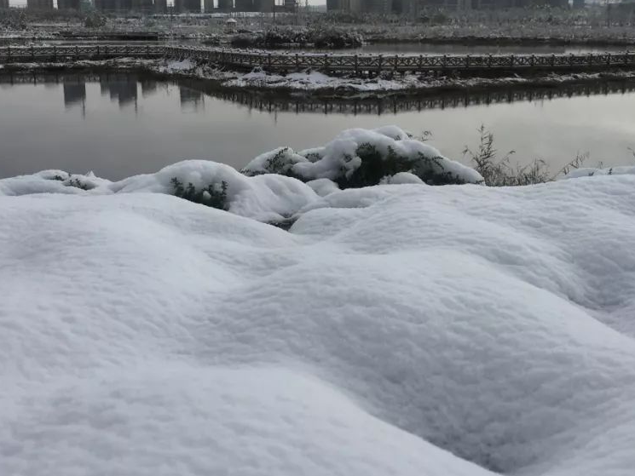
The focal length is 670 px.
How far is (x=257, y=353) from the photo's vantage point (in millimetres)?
3920

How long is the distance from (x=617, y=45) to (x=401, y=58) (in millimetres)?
34446

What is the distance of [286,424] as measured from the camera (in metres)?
3.01

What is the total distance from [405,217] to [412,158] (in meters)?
4.31

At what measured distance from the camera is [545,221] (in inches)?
232

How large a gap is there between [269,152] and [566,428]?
321 inches

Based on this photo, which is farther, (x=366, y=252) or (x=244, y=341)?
(x=366, y=252)

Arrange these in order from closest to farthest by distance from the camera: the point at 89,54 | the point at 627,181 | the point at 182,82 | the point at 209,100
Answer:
1. the point at 627,181
2. the point at 209,100
3. the point at 182,82
4. the point at 89,54

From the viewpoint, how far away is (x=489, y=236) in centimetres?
540

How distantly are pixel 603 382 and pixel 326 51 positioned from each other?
4699cm

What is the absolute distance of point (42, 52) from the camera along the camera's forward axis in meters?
42.0

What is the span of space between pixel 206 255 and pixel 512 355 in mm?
2661

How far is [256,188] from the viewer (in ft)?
27.4

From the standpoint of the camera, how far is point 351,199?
24.5 ft

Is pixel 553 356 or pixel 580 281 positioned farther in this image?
pixel 580 281

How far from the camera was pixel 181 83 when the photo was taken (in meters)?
32.0

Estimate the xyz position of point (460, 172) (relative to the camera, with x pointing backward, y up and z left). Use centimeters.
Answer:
(-1011, 100, -217)

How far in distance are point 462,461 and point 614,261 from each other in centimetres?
288

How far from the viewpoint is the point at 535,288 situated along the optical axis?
15.3 ft

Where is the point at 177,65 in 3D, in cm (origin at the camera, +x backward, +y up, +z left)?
(-3737, 969, 786)

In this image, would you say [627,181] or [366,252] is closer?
[366,252]

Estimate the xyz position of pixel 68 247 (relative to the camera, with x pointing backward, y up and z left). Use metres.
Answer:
(-5.04, -0.07, 1.85)

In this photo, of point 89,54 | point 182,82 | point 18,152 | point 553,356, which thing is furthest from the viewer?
point 89,54
